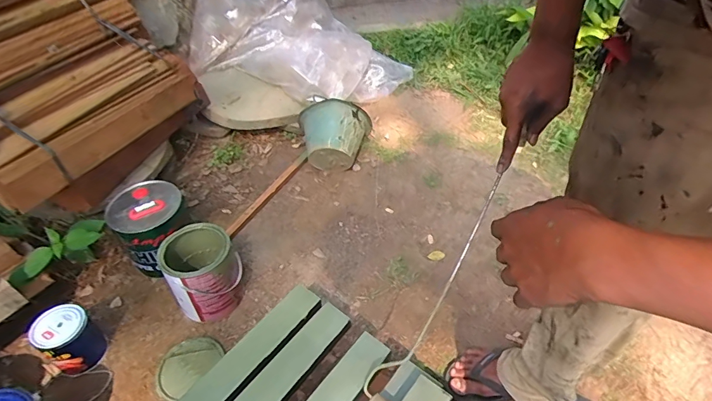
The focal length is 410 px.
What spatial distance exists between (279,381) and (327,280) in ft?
1.589

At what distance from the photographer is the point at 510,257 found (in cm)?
36.8

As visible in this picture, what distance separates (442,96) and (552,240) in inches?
64.33

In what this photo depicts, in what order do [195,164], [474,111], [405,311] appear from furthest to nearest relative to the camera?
1. [474,111]
2. [195,164]
3. [405,311]

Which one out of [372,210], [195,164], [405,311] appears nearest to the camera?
[405,311]

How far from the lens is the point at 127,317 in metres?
1.066

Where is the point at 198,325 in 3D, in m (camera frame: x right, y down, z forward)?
(-0.395, 0.313, 1.038)

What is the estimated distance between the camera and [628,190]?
1.612 feet

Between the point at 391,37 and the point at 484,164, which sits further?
the point at 391,37

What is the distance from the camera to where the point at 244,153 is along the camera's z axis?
4.997 feet

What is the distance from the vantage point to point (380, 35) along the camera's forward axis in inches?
83.73

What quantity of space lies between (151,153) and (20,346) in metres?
0.600

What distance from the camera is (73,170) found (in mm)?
1017

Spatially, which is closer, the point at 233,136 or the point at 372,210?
the point at 372,210

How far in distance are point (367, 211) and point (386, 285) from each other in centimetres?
28.3

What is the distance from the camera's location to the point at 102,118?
107.0 centimetres

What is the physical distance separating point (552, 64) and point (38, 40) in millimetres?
1242

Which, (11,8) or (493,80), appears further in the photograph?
(493,80)

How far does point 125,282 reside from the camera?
1150 mm

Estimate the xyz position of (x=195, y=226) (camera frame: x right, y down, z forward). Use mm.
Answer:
(-405, 65, 1042)

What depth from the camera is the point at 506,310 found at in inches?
41.46

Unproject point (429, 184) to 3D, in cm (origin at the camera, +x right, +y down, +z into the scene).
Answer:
(25.3, -5.3, 141.5)

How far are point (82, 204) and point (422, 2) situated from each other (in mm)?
2032
